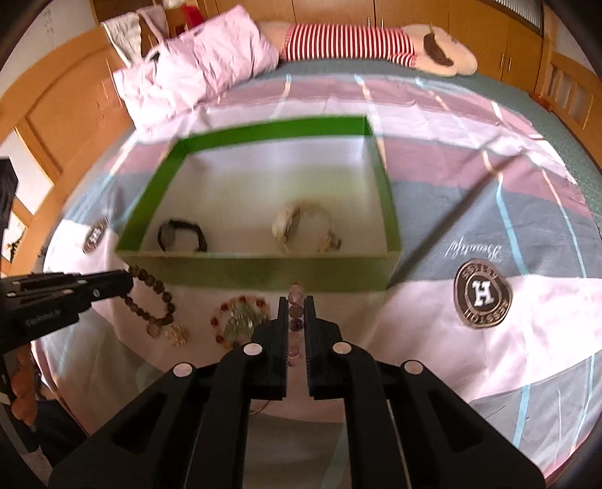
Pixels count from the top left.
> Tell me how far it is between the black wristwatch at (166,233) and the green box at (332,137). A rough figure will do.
251 mm.
